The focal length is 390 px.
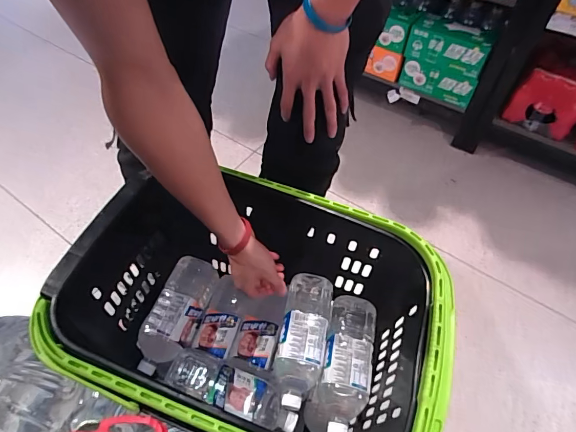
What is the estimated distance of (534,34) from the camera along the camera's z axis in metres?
1.064

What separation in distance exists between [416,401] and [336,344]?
0.202m

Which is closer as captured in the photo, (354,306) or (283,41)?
(283,41)

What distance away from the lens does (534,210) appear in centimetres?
129.5

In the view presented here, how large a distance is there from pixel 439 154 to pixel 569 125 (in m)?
0.372

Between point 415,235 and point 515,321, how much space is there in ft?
1.930

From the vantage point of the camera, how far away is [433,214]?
119.6 cm

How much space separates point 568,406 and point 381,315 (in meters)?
0.539

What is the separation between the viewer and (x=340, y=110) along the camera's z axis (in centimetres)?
60.4

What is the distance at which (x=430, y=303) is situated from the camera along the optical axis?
1.798 feet

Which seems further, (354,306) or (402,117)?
(402,117)

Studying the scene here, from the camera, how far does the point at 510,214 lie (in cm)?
125.9

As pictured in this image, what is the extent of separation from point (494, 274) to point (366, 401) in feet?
2.140

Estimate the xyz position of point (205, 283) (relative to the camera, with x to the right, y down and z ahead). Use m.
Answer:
(-0.165, 0.134, 0.762)

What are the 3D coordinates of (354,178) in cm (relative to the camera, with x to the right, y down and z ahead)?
(22.2, -12.4, 130.2)

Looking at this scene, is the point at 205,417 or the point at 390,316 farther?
the point at 390,316

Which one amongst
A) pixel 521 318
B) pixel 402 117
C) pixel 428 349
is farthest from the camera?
pixel 402 117

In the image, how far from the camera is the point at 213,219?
511mm

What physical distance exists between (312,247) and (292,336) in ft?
0.516

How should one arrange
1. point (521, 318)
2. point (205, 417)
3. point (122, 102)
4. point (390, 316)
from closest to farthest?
point (122, 102) < point (205, 417) < point (390, 316) < point (521, 318)

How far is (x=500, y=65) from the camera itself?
1.146 m

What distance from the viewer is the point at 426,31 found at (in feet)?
3.945

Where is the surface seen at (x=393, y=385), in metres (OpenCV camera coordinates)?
(0.150, 0.241, 0.555)
